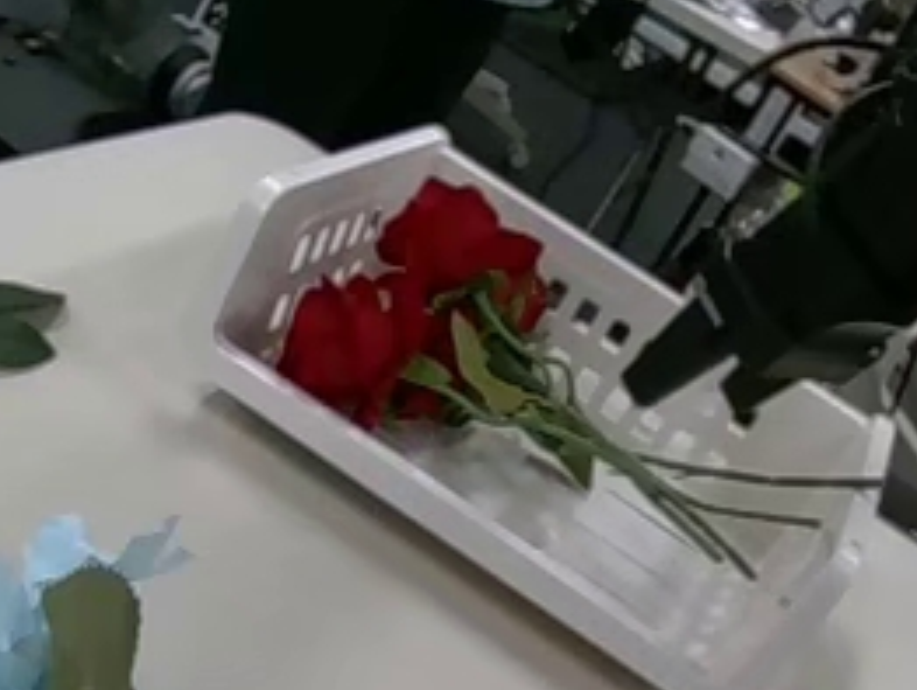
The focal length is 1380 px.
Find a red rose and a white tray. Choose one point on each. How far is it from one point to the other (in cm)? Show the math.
Red rose: at (442, 232), depth ≈ 79.5 cm
White tray: at (309, 218), depth ≈ 77.8 cm
Gap in the image plane ≈ 7.6 cm
Depth gap = 79.5 - 77.8 = 1.7 cm
Straight-line distance = sqrt(gap in the image plane^2 + depth gap^2) = sqrt(7.6^2 + 1.7^2) = 7.8 cm
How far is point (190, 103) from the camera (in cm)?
237.2
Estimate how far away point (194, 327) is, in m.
0.738
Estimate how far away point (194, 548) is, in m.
0.656
